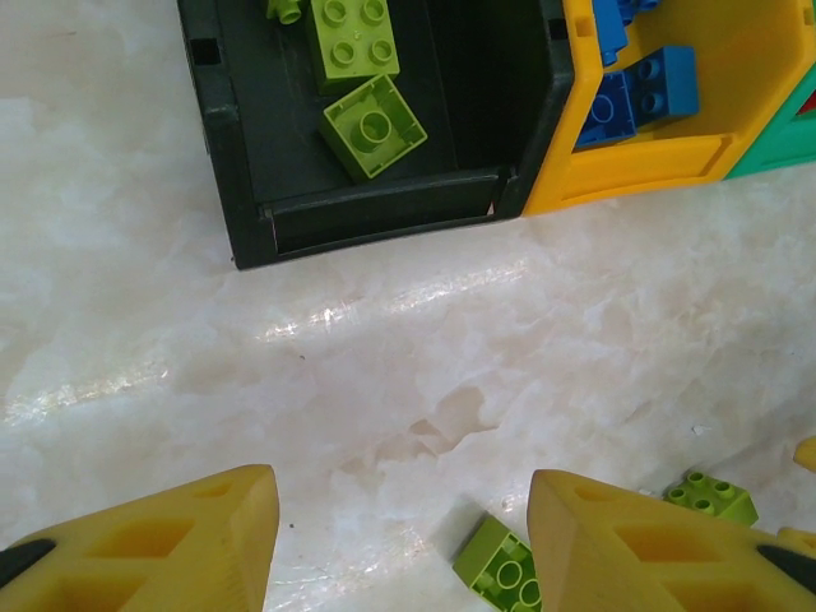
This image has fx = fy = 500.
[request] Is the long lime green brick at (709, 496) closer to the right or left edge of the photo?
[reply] Right.
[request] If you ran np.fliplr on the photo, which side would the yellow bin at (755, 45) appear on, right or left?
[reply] Left.
